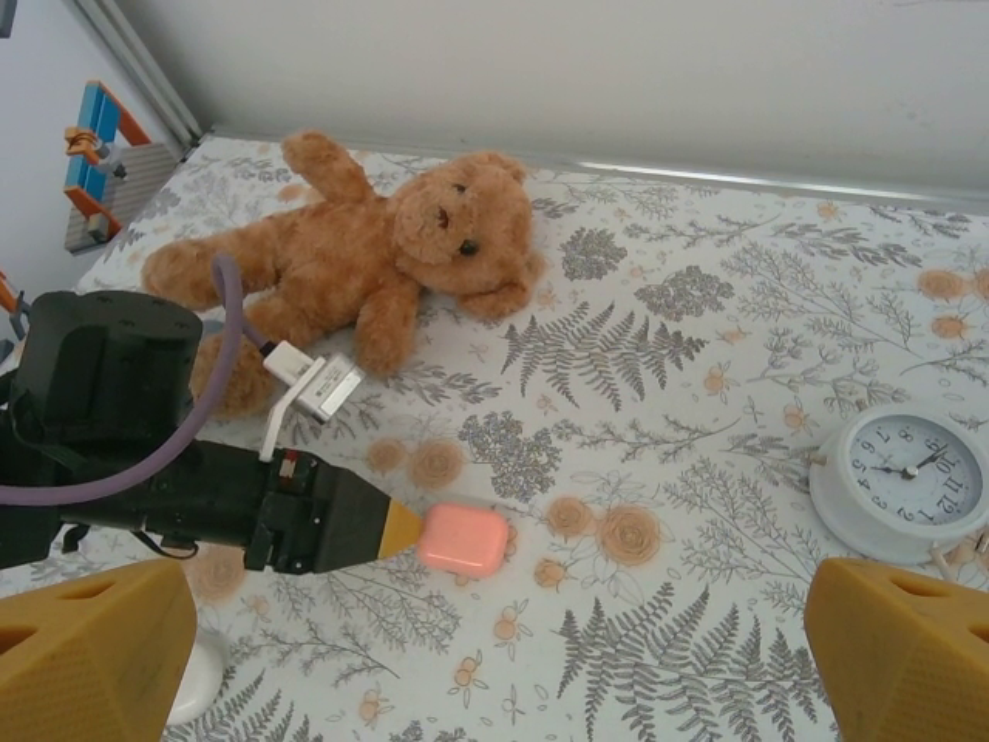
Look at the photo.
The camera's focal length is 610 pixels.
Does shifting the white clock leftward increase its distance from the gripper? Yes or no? no
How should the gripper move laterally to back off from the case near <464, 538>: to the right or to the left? right
